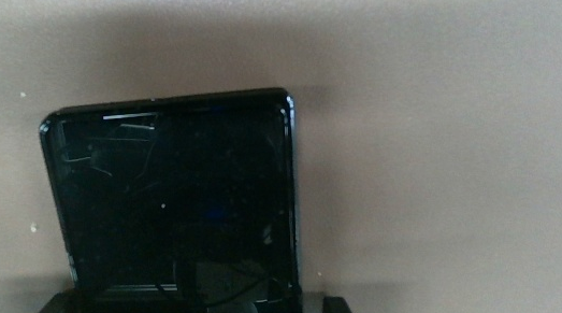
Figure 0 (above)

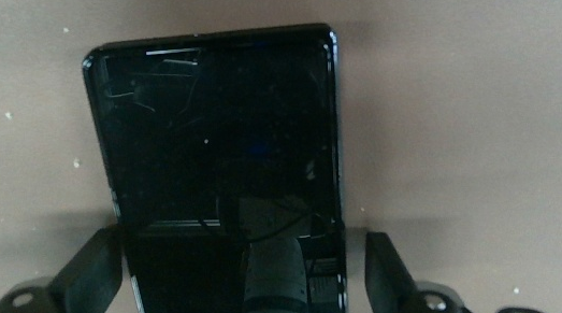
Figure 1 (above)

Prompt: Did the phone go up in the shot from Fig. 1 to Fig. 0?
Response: no

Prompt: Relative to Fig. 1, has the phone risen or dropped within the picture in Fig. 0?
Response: dropped

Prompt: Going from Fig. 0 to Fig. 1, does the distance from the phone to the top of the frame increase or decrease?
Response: decrease

